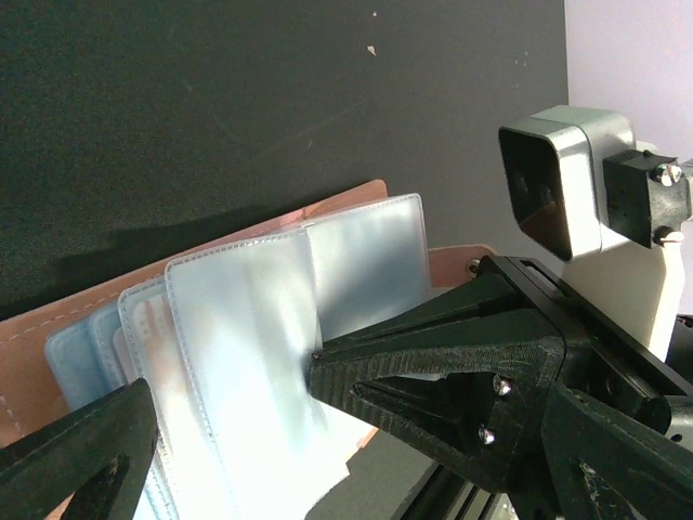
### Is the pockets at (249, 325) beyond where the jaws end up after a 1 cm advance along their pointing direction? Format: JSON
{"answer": true}

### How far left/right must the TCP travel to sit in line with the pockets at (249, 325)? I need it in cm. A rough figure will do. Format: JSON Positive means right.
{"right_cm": -3}

